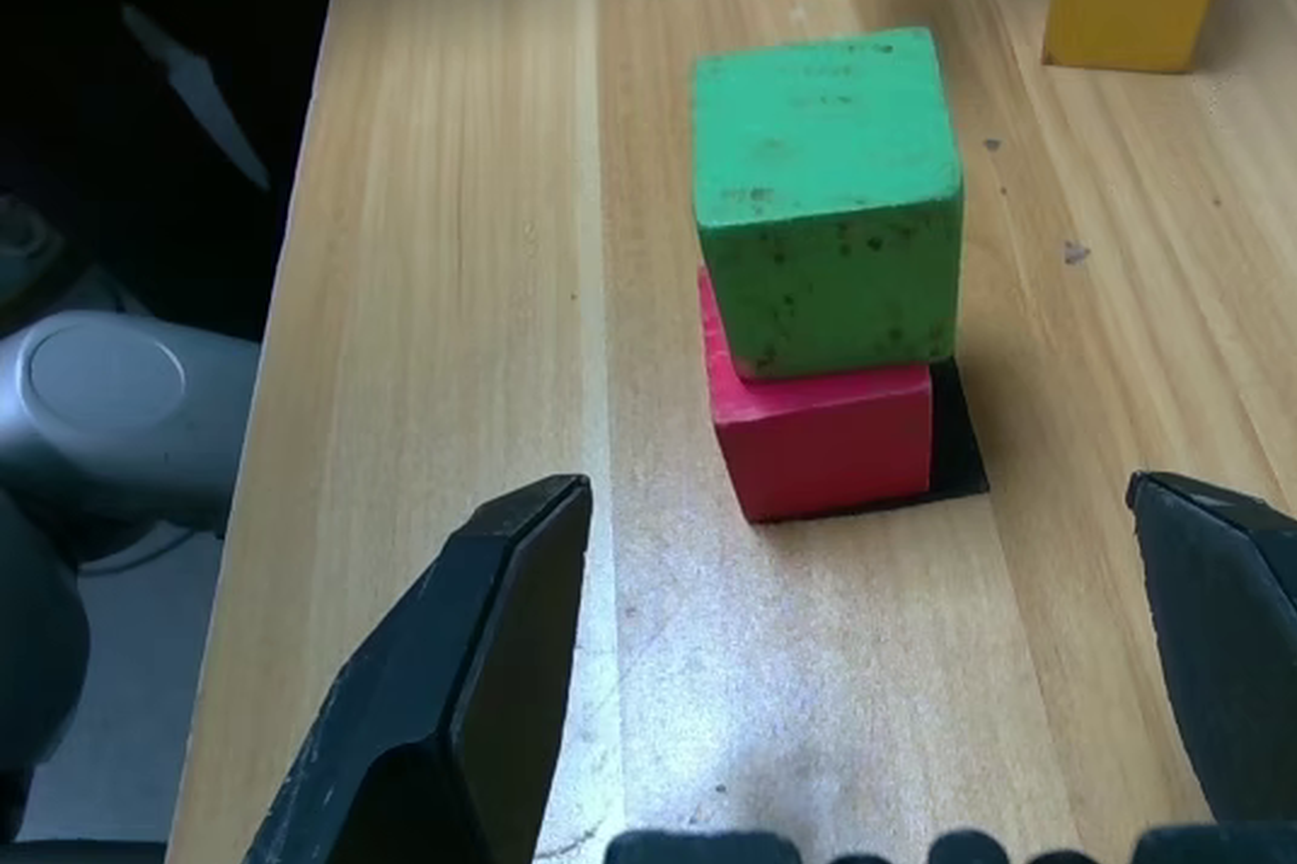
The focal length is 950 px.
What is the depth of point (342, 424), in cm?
22.5
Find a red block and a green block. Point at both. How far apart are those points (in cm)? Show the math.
Red block: at (826, 441), depth ≈ 17.6 cm
Green block: at (826, 151), depth ≈ 14.2 cm
Gap across the image ≈ 4.3 cm
Depth gap = 17.6 - 14.2 = 3.4 cm
Total distance = sqrt(gap across the image^2 + depth gap^2) = sqrt(4.3^2 + 3.4^2) = 5.5 cm
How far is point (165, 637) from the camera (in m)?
0.998
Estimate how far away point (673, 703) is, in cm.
18.2
